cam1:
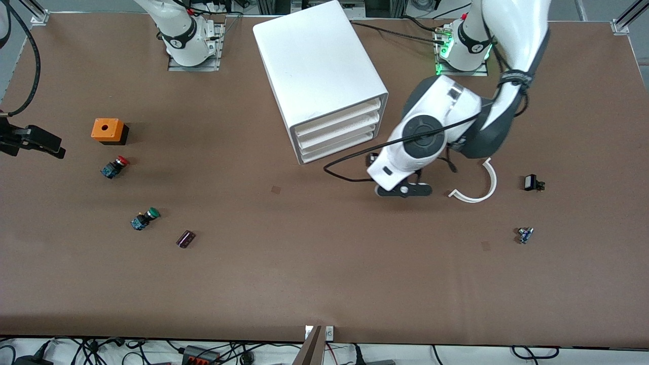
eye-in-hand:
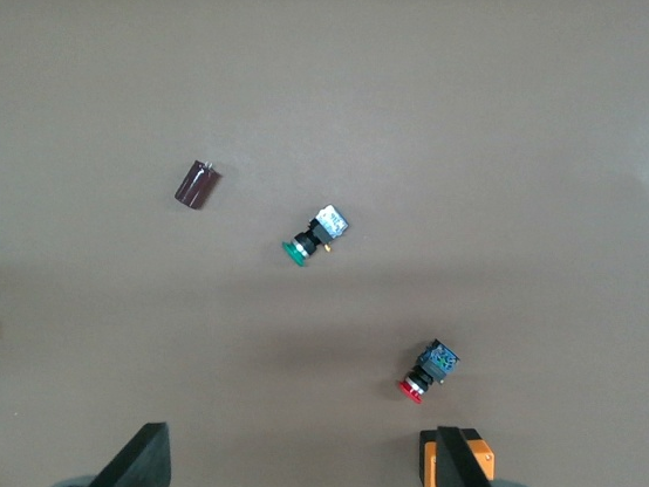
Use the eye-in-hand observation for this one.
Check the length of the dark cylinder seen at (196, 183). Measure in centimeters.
A ruler laid along the dark cylinder seen at (196, 183) would read about 5.6 cm.
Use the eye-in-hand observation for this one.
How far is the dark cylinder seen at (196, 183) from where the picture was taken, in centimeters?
The camera sees the dark cylinder seen at (196, 183) at a depth of 52.1 cm.
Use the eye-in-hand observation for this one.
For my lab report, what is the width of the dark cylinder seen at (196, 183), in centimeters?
To fit around the dark cylinder seen at (196, 183), the fingers should spread 3.3 cm.
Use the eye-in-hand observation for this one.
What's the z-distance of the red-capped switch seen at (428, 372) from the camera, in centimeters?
The red-capped switch seen at (428, 372) sits 56.1 cm from the camera.
